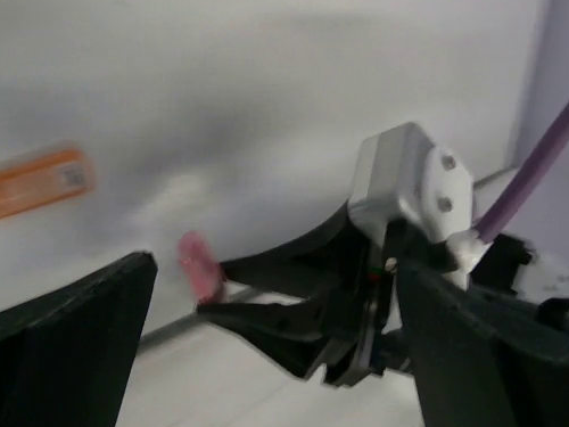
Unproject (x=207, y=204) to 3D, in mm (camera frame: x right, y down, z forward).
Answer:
(-61, -7, 358)

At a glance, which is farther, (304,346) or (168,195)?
(168,195)

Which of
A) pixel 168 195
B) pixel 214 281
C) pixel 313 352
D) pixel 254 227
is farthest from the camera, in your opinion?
pixel 254 227

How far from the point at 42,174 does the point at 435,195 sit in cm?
21.4

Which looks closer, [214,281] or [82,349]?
[82,349]

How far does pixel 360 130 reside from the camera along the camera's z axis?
463 millimetres

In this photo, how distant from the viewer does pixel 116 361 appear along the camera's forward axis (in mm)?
122

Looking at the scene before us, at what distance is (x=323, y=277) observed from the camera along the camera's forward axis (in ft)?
0.854

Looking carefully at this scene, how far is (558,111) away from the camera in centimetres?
73.1

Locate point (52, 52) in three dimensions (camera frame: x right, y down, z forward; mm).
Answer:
(-129, -90, 250)

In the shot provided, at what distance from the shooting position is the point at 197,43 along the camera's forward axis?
30.8 cm

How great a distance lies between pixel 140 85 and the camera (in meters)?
0.290

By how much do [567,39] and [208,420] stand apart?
752 millimetres

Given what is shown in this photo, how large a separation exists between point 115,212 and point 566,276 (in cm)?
47.7

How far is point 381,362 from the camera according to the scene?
204 millimetres

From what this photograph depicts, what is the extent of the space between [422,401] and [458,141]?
1.876 ft

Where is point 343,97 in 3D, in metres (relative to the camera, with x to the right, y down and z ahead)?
(0.056, -0.111, 0.429)

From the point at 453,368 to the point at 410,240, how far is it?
66mm

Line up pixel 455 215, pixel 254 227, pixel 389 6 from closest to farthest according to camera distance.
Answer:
pixel 455 215
pixel 254 227
pixel 389 6

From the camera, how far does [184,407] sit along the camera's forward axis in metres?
0.407

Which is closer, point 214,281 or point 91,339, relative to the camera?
point 91,339

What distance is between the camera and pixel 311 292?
279 millimetres

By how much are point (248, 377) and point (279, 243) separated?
0.147 m
